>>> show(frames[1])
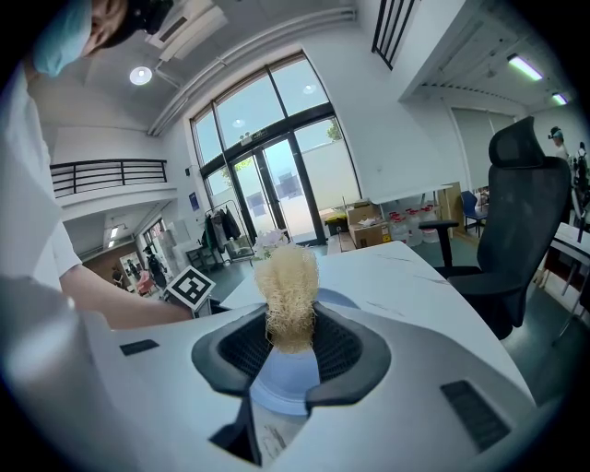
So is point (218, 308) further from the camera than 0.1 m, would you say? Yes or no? yes
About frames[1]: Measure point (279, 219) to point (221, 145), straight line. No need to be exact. 2.4 m
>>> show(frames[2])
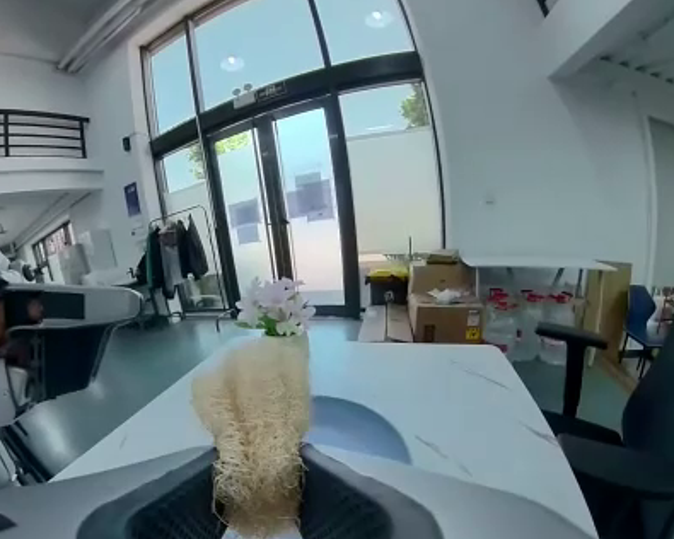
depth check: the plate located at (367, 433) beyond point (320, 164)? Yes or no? no
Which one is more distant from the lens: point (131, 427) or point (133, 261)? point (133, 261)
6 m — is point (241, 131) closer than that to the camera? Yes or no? yes
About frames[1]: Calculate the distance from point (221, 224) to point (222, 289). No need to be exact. 1.4 m
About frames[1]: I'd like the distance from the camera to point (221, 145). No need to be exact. 2.8 m
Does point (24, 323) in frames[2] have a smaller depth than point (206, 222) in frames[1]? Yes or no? yes
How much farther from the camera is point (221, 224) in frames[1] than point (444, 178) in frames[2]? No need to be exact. 0.5 m
